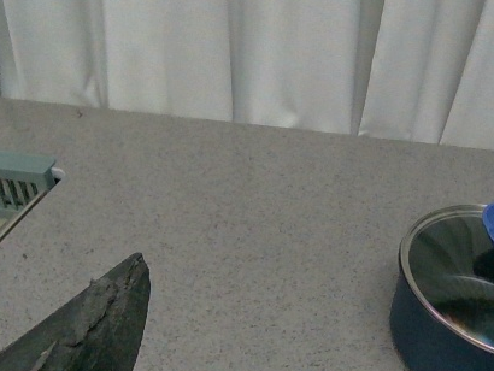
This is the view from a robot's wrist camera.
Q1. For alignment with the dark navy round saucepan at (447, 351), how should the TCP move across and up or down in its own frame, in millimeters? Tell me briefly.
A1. Move 94 millimeters right and 209 millimeters down.

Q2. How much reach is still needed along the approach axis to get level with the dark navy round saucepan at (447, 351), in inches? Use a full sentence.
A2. Projected onto the approach axis, the distance from the fingertips to the dark navy round saucepan at (447, 351) comes to 6.2 inches.

